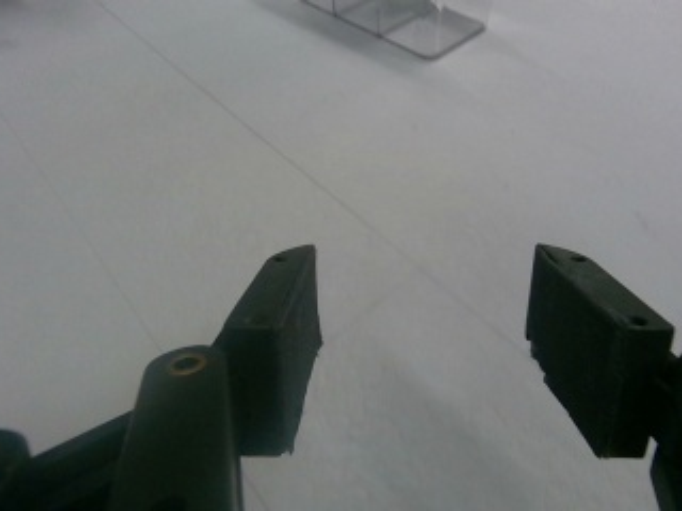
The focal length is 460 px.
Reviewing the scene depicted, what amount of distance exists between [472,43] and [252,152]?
15.5cm

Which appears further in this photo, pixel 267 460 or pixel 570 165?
pixel 570 165

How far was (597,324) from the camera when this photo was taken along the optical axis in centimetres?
7.2

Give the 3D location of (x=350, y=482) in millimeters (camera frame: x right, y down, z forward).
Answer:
(3, 68, 138)

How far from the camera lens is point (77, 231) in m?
0.211

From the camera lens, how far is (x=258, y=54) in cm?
29.0

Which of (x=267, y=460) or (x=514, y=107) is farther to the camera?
(x=514, y=107)

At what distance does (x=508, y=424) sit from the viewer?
143 mm

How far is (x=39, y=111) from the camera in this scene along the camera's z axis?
10.64 inches

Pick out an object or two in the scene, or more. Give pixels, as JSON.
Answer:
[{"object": "clear box", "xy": [401, 24]}]

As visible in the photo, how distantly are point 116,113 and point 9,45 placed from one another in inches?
4.75

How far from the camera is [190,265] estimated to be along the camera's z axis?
19.4 cm

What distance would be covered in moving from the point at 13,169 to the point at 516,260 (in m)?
0.242

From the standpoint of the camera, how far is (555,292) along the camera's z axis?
8.6 centimetres

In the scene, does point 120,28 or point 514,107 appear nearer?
point 514,107

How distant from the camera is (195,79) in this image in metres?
0.277

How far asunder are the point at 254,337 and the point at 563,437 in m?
0.115

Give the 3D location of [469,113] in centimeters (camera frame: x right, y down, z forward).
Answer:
(6.8, -7.5, 24.0)
